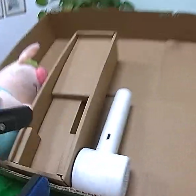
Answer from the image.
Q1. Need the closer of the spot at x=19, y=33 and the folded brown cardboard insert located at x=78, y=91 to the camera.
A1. Going with the folded brown cardboard insert located at x=78, y=91.

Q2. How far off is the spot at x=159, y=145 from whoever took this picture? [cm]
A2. It's 26.1 centimeters away.

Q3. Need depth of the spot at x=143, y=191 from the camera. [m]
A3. Looks like 0.219 meters.

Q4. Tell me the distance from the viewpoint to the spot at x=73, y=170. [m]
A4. About 0.206 meters from the camera.

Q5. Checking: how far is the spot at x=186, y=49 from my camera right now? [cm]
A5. About 39.1 centimeters from the camera.

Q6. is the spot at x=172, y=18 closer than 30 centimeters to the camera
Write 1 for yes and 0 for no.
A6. 0

